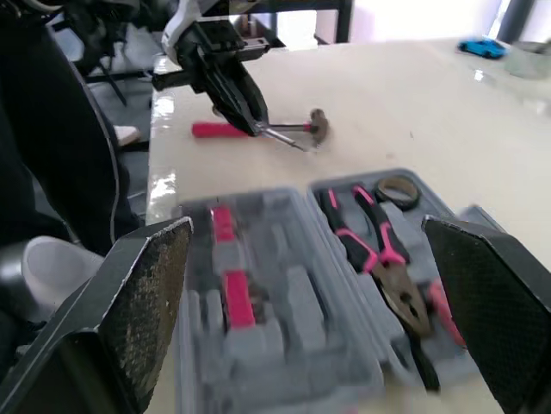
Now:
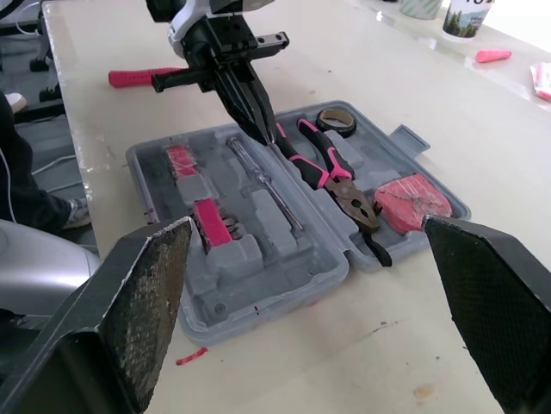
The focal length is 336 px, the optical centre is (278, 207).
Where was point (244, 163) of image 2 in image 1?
[287, 233]
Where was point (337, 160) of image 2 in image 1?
[390, 240]
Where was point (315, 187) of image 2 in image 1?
[359, 271]
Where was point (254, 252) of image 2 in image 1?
[275, 342]
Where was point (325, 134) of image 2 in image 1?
[382, 206]
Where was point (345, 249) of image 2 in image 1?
[382, 357]
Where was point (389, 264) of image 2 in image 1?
[435, 387]
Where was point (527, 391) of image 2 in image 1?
on the gripper
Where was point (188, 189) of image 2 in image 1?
[222, 256]
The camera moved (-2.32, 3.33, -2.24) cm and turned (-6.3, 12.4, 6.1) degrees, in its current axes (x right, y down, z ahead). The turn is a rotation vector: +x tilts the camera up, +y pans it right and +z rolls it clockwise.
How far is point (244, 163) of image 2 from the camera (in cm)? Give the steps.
Same point in image 1: (287, 233)
Lens distortion: small
With the camera's turn undone = (287, 233) rotated by (6.3, -12.4, -6.1) degrees = (214, 199)
Parallax in y = 199 − 163 = 36 px
Pixels from centre = 199 − 207 = -8 px
Depth = (focal length × move down − pixels from centre × move ahead) / parallax = (336 × 3.33 − (-8) × (-2.24)) / 36 = (1118.88 − 17.92) / 36 = 1100.96 / 36 = 30.6 cm
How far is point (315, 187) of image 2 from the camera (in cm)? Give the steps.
Same point in image 1: (359, 271)
Lens distortion: small
With the camera's turn undone = (359, 271) rotated by (6.3, -12.4, -6.1) degrees = (288, 227)
Parallax in y = 227 − 187 = 40 px
Pixels from centre = 227 − 207 = 20 px
Depth = (focal length × move down − pixels from centre × move ahead) / parallax = (336 × 3.33 − 20 × (-2.24)) / 40 = (1118.88 − (-44.8)) / 40 = 1163.68 / 40 = 29.1 cm
